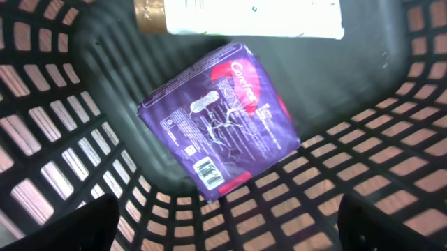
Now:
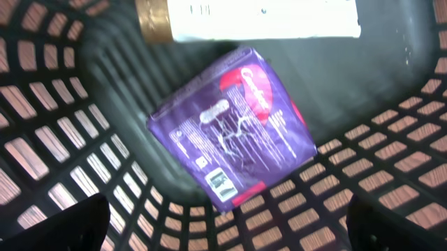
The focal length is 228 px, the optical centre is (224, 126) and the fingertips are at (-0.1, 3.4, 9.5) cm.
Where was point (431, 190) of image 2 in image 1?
[400, 179]
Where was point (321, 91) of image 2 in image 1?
[306, 89]
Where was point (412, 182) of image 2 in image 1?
[384, 172]
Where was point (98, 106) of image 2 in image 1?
[89, 93]
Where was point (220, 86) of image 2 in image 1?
[210, 78]
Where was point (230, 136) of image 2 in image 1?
[218, 126]
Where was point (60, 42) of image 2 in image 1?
[55, 27]
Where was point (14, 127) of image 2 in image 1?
[9, 105]
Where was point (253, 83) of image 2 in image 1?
[243, 76]
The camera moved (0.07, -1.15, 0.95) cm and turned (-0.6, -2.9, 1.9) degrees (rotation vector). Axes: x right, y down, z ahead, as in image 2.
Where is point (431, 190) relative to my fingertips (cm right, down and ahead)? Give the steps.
In image 1: (400, 179)
Lens distortion: small
Without the rotation = (400, 179) rotated by (0.6, 2.9, -1.9) degrees = (420, 172)
Disparity in y = 172 − 190 = -18 px
Pixels from centre = 172 − 126 = 46 px
Depth = (focal length × move down − pixels from centre × move ahead) ÷ disparity = (228 × (-1.15) − 46 × 0.95) ÷ (-18) = (-262.2 − 43.7) ÷ (-18) = -305.9 ÷ (-18) = 17.0 cm
Right of the camera ≈ 15.7 cm
Down from the camera ≈ 4.9 cm
From the fingertips = (right, down, depth) − fingertips = (15.7, 4.9, 17.0) − (-0.1, 3.4, 9.5) = (15.8, 1.5, 7.5) cm
Between the fingers? no
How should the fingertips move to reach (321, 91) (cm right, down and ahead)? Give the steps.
In image 1: (306, 89)
Lens distortion: small
Without the rotation = (306, 89) rotated by (0.6, 2.9, -1.9) degrees = (318, 83)
Disparity in y = 83 − 91 = -8 px, too small to triangulate
Depth by eye ≈ 26.8 cm
Right of the camera = (x − centre x) × depth ÷ focal length = (321 − 224) × 26.8 ÷ 228 = 11.4 cm
Down from the camera = (y − centre y) × depth ÷ focal length = (91 − 126) × 26.8 ÷ 228 = -4.1 cm
From the fingertips = (right, down, depth) − fingertips = (11.4, -4.1, 26.8) − (-0.1, 3.4, 9.5) = (11.5, -7.5, 17.3) cm
Between the fingers? no
